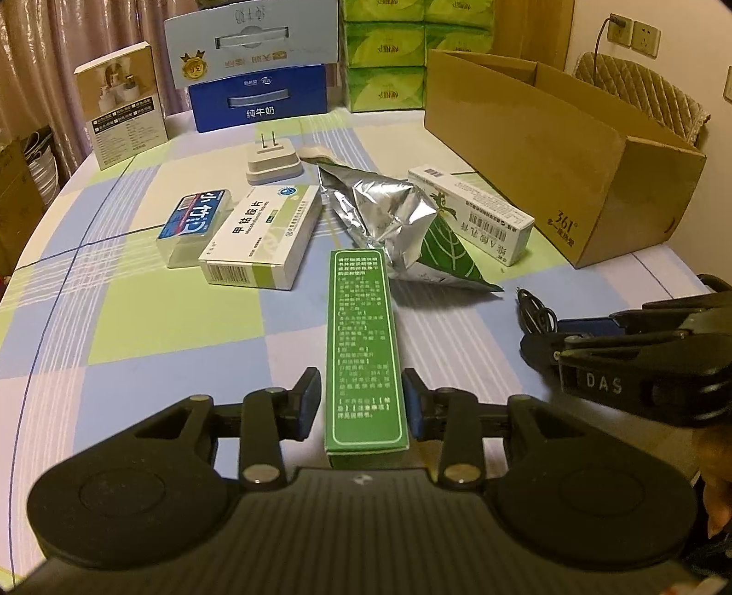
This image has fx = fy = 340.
**Question:** Report the depth value at point <92, 349>. Report lengths in centimetres.
**Answer:** 20.0 centimetres

**Question:** Report the depth value at point <234, 199>. Report lengths in centimetres.
**Answer:** 33.4 centimetres

**Question:** Report the depth value at point <416, 124>. Report lengths in centimetres.
**Answer:** 48.6 centimetres

**Question:** Report the depth value at point <314, 391>. Report lengths in centimetres.
**Answer:** 12.5 centimetres

**Question:** Report the depth value at point <293, 8>. Report lengths in centimetres.
**Answer:** 37.0 centimetres

